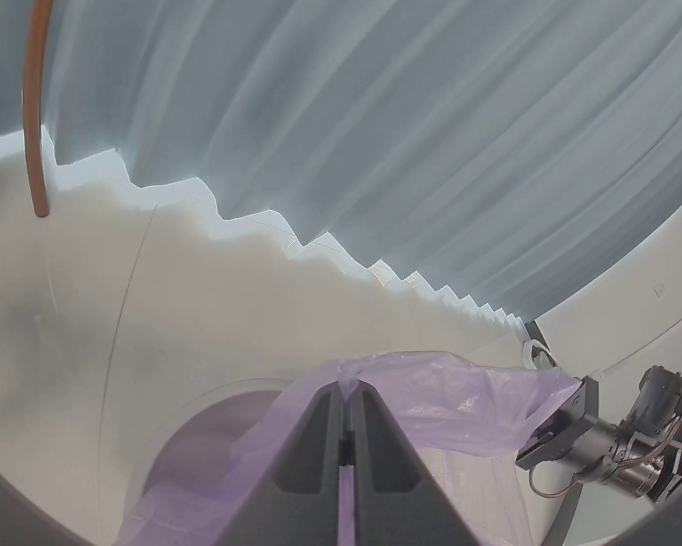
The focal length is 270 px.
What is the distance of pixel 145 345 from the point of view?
35.8cm

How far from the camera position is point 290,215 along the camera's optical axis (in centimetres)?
67.7

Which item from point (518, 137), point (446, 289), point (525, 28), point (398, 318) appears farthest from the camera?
point (446, 289)

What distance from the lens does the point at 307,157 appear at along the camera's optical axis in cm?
56.7

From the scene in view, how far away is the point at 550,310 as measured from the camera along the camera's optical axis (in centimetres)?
166.0

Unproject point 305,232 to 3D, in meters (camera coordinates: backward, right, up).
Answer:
(-0.673, -0.090, 0.100)

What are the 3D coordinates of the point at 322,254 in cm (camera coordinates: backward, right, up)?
(-77.1, -5.4, 5.1)

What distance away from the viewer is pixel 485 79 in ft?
1.509

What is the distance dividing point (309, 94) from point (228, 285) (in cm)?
38.4

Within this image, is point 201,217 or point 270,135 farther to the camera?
point 201,217

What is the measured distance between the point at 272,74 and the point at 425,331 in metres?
0.842

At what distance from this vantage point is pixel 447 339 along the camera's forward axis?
0.952 metres

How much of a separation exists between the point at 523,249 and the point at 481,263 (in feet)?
0.614

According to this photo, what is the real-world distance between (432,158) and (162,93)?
0.573 metres

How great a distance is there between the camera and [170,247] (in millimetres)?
474

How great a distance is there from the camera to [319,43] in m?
0.332

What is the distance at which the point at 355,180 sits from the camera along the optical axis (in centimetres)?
56.1

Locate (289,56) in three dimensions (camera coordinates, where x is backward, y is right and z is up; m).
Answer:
(-0.371, -0.089, 0.364)

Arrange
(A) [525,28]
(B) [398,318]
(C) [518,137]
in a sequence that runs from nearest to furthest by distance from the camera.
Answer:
(A) [525,28] < (C) [518,137] < (B) [398,318]

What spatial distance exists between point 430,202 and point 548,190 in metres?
0.472

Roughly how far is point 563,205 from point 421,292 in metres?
0.633

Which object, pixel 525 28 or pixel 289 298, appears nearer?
pixel 525 28
